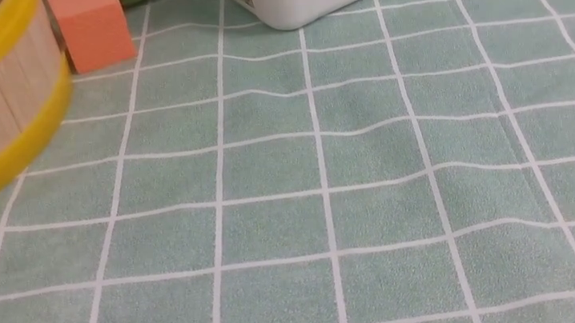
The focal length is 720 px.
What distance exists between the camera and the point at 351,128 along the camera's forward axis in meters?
0.35

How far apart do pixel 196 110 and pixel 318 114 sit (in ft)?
0.21

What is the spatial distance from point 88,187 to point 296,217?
0.10 m

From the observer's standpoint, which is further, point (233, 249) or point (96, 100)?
point (96, 100)

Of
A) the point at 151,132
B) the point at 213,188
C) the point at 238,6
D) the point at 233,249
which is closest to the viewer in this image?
the point at 233,249

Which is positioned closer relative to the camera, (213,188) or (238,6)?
(213,188)

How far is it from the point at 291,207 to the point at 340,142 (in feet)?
0.16

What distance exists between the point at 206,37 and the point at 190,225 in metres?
0.16

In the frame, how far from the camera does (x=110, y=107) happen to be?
392 millimetres

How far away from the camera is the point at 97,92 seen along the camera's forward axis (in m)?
0.41

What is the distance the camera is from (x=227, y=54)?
0.42 meters

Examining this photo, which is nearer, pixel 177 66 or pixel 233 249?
pixel 233 249

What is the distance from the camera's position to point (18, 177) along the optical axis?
1.168ft

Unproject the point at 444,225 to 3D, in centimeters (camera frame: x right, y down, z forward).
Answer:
(6.4, 2.6, 29.5)

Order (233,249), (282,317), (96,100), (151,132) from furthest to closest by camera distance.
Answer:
(96,100) > (151,132) > (233,249) > (282,317)

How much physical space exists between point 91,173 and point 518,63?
22.3cm

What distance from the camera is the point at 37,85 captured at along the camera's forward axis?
14.43 inches

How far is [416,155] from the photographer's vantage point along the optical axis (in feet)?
1.09

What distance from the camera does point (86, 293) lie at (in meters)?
0.29

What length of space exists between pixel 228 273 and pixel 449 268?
88 millimetres

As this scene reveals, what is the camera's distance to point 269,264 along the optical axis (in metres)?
0.29

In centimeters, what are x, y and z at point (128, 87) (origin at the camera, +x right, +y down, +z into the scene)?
(-8.6, -4.0, 40.4)

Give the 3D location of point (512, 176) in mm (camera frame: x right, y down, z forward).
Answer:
(98, 6, 312)
